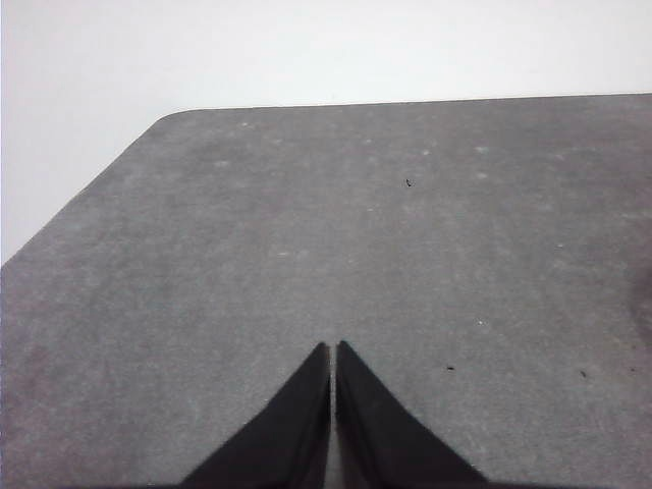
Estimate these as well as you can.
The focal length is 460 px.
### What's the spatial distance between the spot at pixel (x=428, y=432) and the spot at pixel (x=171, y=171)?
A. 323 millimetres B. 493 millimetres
B

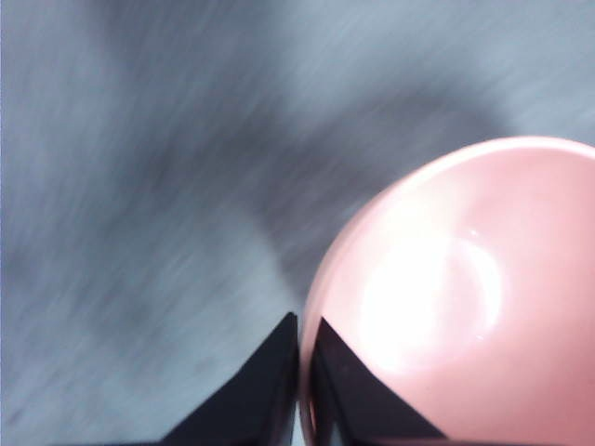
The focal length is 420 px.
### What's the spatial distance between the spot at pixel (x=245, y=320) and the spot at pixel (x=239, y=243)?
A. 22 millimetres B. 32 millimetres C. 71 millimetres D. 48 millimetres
B

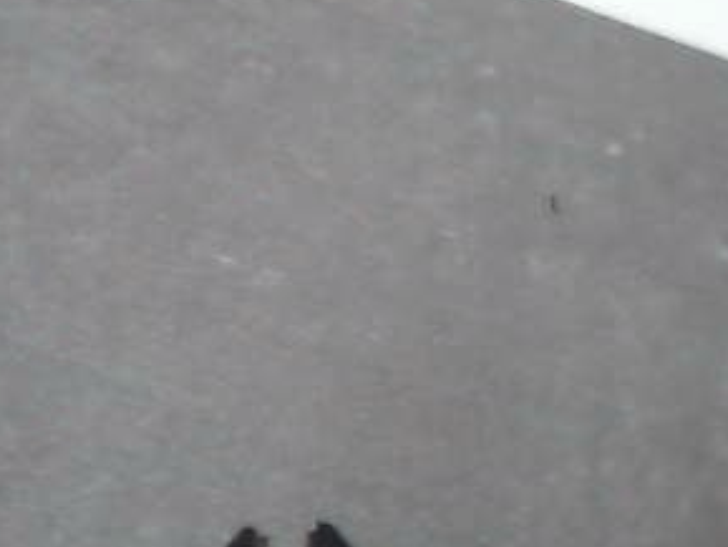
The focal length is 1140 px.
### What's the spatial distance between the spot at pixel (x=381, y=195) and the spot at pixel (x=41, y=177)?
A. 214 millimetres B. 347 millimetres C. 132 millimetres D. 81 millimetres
C

